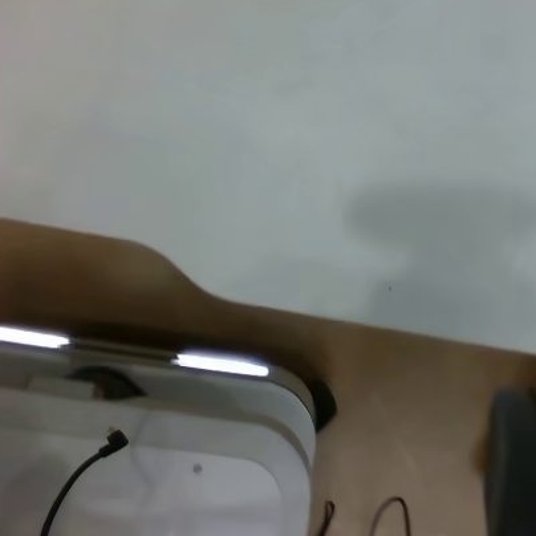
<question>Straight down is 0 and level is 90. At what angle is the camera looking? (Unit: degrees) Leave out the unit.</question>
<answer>7</answer>
